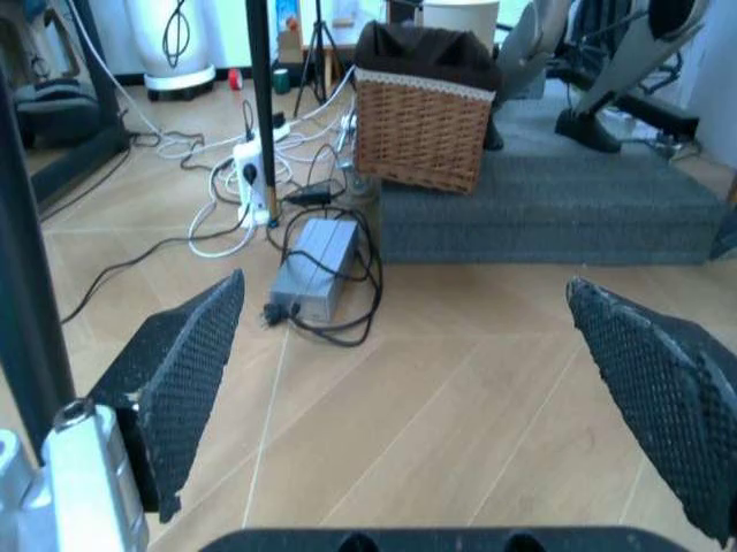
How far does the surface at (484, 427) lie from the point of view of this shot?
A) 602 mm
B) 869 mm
A) 602 mm

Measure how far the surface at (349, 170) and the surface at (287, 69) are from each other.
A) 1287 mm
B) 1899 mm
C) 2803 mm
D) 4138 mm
A) 1287 mm

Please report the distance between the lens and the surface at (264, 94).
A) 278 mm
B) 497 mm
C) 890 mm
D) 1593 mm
C) 890 mm

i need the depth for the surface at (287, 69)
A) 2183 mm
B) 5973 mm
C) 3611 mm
A) 2183 mm

